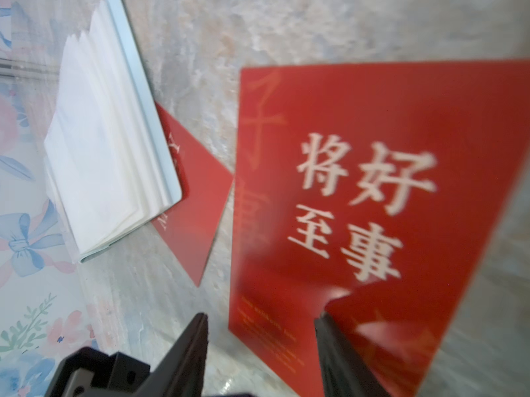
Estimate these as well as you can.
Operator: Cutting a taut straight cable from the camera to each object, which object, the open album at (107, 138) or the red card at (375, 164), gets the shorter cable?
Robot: the red card
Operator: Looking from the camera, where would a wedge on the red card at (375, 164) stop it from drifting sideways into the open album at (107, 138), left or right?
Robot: left
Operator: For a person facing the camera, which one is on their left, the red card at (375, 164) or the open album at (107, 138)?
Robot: the red card
